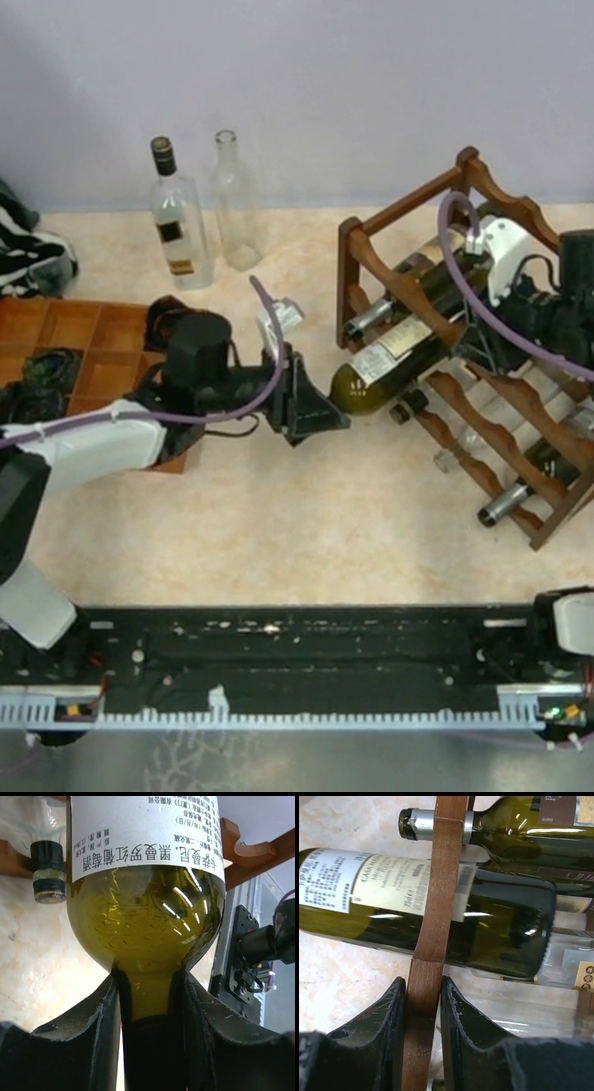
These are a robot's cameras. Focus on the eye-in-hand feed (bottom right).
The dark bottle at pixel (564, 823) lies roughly 6.9 in from the fingertips.
